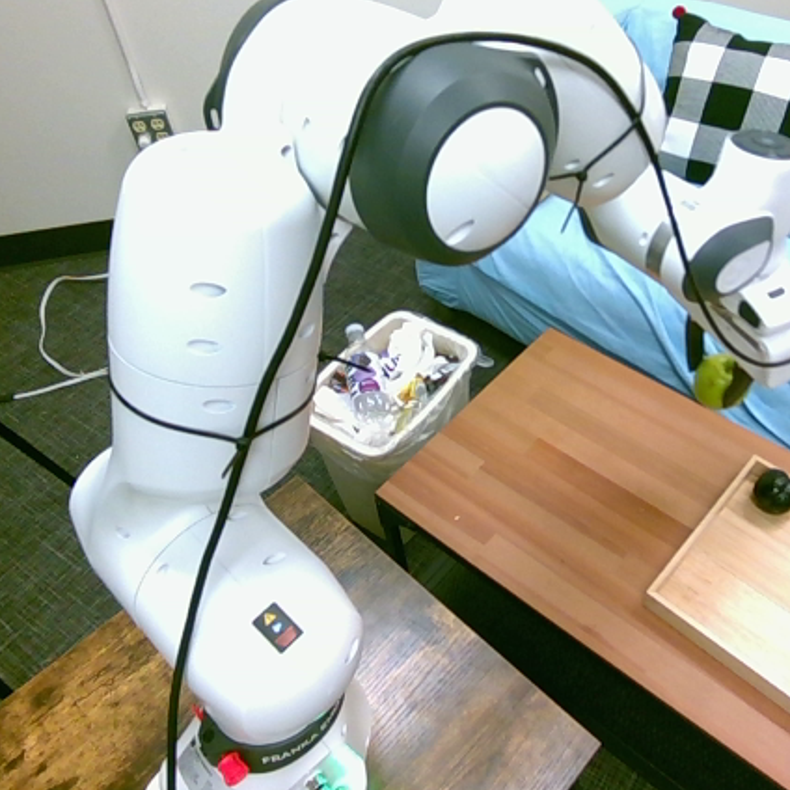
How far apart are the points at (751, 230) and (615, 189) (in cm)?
21.2
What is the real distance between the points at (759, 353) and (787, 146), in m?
0.221
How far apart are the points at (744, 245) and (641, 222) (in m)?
0.096
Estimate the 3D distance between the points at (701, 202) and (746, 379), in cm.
26.2
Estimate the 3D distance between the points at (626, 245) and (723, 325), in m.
0.193
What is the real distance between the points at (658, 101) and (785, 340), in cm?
36.1
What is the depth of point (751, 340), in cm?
80.4
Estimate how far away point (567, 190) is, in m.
0.514
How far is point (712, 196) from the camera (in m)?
0.673
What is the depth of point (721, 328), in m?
0.846
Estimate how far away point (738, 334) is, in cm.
81.9
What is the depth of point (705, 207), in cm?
67.0
